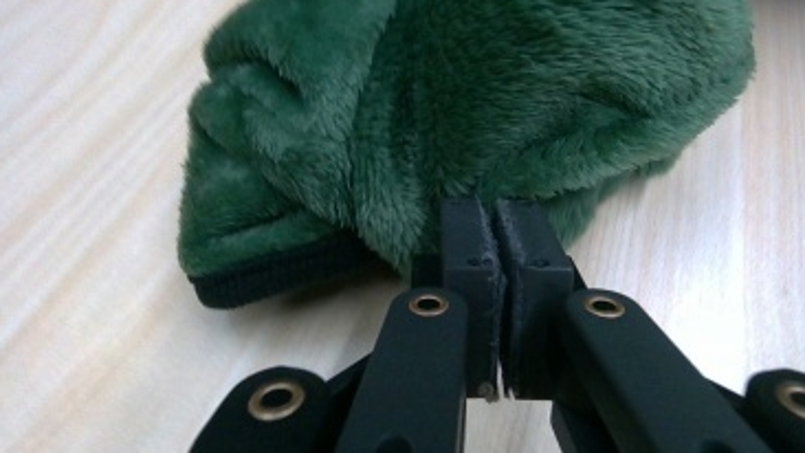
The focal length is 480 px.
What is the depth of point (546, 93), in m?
0.109
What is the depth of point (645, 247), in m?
0.142
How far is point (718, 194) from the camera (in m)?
0.153
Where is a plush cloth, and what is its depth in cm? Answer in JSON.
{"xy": [493, 67], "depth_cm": 11.0}
